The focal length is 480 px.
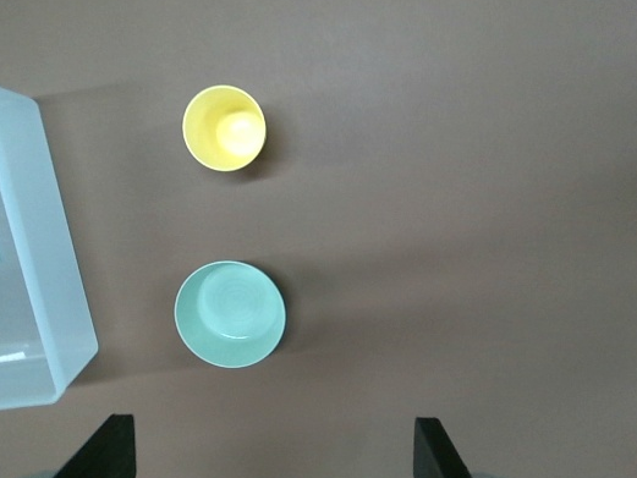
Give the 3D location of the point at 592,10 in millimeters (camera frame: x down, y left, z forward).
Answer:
(-229, -274, 481)

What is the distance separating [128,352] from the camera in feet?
1.843

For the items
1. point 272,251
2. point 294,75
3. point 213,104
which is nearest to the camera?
point 213,104

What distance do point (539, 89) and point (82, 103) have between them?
48.7cm

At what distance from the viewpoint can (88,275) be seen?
0.545 metres

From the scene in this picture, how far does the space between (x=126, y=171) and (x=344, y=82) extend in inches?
10.14

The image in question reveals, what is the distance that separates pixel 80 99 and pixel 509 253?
0.500 meters

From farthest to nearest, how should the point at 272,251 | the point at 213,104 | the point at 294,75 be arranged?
the point at 272,251 → the point at 294,75 → the point at 213,104

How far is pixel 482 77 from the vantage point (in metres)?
0.495

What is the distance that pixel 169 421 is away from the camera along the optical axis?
1.892ft

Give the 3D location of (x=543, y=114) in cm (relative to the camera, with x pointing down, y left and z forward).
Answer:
(-13.0, -23.5, 50.0)

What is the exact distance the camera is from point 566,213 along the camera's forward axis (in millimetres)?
518

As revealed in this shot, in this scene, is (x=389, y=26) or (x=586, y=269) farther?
(x=586, y=269)

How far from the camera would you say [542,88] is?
0.496 metres

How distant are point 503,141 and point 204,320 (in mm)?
386

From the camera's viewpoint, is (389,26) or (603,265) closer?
(389,26)

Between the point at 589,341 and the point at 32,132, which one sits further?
the point at 589,341

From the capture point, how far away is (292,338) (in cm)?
55.3

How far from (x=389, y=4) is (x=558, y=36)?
174mm

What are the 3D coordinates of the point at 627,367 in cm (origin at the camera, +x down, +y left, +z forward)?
(14.8, -35.7, 54.9)

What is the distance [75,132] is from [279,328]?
0.313 metres

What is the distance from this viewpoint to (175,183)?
1.718 ft

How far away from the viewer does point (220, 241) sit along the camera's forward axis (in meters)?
0.534
